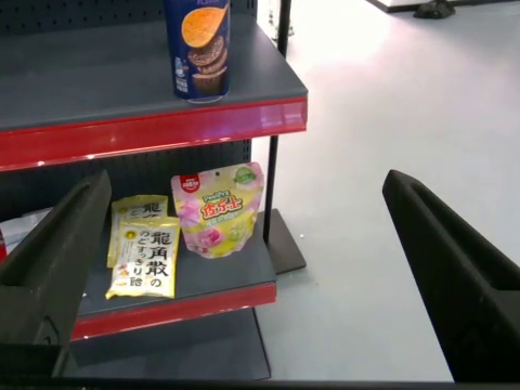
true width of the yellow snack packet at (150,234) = 119 mm.
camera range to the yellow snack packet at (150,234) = 771 mm.
